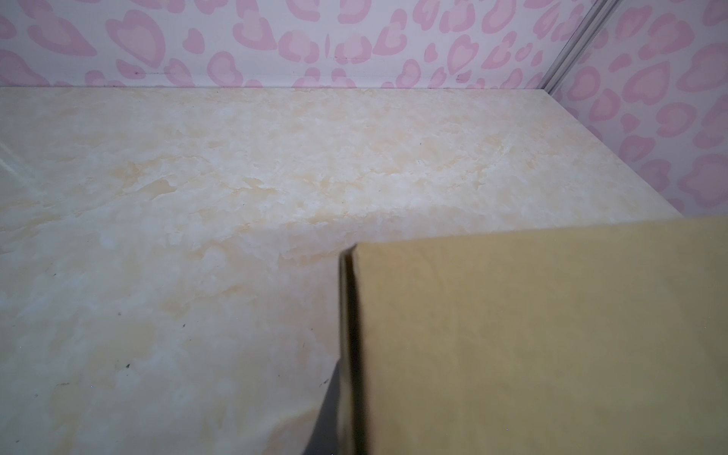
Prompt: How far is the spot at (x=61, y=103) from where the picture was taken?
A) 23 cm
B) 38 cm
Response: B)

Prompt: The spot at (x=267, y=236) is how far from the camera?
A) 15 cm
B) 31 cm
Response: B)

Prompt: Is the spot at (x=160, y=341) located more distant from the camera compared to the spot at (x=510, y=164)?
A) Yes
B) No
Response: B)

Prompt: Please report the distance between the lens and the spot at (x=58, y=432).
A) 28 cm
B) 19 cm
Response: B)

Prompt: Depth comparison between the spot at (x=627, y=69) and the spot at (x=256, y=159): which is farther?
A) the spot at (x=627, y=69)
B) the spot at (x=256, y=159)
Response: A)

